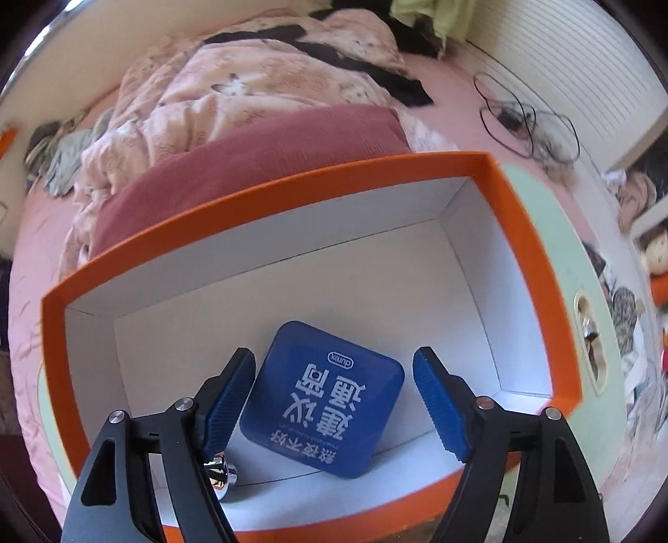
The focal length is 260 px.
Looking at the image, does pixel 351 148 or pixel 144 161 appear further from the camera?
pixel 144 161

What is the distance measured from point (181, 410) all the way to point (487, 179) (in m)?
0.158

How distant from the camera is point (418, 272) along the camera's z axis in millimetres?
143

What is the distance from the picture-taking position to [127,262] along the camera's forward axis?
0.089 m

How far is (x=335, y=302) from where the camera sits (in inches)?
5.41

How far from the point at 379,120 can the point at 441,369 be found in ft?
0.793

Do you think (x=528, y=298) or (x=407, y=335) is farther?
(x=407, y=335)

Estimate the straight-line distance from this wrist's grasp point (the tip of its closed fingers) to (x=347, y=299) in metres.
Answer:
0.028

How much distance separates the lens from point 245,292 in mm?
136

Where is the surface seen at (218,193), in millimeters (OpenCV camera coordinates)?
(-81, -63, 159)

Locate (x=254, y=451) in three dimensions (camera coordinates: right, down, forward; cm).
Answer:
(-4.4, 9.2, 11.5)

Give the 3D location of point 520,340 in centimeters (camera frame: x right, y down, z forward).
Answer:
(9.4, 2.9, 10.4)

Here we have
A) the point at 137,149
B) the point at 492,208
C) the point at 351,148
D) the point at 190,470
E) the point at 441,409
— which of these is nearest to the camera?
the point at 190,470

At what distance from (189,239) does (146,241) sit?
0.064 ft

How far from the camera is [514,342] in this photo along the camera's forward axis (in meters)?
0.109

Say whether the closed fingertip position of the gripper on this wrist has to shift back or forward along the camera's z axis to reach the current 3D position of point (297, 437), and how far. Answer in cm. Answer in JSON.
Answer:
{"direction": "back", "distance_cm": 3.2}

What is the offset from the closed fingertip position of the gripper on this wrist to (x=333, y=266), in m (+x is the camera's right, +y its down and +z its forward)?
(0.000, -0.044, 0.011)

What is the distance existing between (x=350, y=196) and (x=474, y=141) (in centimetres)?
50.1

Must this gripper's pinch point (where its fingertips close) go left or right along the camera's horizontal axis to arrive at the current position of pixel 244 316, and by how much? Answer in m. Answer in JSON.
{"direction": "left", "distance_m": 0.049}

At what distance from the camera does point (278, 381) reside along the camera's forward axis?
106 millimetres

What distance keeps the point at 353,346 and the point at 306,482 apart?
8.2 centimetres

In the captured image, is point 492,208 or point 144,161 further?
point 144,161

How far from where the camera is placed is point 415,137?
335 millimetres

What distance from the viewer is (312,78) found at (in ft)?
0.954

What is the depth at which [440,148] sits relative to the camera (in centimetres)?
32.0

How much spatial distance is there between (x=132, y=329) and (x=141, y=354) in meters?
0.018

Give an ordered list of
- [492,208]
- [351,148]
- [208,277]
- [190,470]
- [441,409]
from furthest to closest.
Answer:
[351,148] > [208,277] > [492,208] > [441,409] > [190,470]
